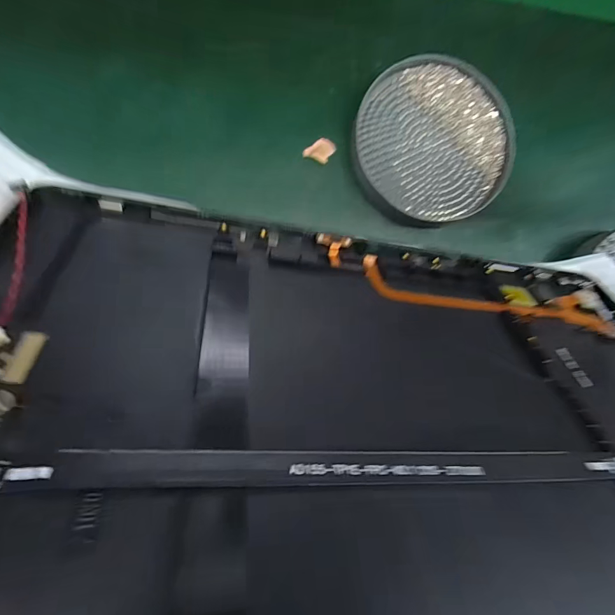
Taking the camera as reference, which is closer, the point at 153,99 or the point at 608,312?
the point at 608,312

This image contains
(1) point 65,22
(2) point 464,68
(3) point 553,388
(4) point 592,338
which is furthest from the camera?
(2) point 464,68

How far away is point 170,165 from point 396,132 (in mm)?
159

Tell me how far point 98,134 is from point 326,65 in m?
0.162

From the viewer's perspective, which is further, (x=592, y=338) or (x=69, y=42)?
(x=69, y=42)

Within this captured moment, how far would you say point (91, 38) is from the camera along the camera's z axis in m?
0.236

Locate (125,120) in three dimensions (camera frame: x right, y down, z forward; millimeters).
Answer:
(-119, -123, 238)

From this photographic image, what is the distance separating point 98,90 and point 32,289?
209 millimetres

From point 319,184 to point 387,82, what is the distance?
0.283ft

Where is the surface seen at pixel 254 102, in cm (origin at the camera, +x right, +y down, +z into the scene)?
(-3.6, -14.0, 24.7)

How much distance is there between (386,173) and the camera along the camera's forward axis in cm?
25.6

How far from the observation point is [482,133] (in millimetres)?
265

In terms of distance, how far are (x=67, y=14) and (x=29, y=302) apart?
248 mm

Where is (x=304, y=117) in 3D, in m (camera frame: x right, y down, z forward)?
(-0.002, -0.134, 0.256)

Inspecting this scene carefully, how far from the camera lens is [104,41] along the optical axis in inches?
9.38

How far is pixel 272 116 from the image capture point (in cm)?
25.1

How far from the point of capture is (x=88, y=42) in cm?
23.6

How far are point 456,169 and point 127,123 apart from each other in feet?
0.752

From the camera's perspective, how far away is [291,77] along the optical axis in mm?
253

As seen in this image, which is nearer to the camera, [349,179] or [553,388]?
[553,388]

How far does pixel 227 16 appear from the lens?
24.5 cm

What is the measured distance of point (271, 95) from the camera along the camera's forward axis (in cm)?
24.9

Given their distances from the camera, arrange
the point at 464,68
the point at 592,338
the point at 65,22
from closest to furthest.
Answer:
the point at 592,338, the point at 65,22, the point at 464,68
